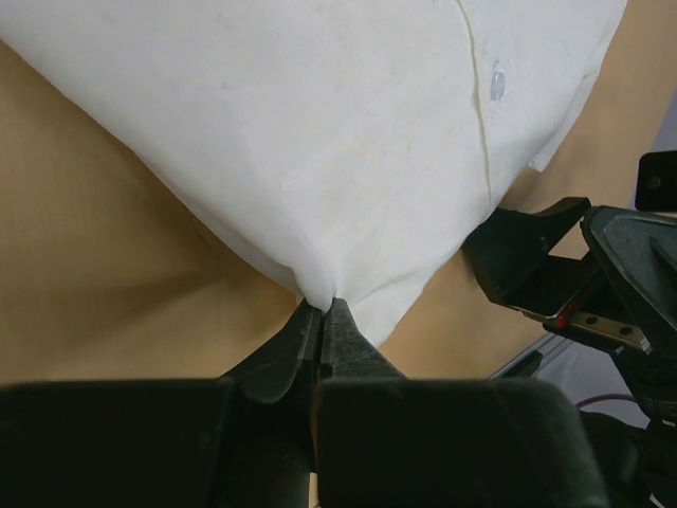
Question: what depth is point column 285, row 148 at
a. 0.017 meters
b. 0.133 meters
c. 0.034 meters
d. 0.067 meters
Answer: b.

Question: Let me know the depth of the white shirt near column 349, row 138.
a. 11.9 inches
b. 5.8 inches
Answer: b.

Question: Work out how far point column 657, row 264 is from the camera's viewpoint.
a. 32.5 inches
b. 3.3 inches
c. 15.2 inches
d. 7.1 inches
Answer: d.

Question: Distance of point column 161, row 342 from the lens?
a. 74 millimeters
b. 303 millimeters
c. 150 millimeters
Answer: c.

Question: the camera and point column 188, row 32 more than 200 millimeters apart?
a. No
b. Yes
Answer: a.

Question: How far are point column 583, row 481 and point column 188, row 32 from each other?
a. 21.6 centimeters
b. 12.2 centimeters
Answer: b.

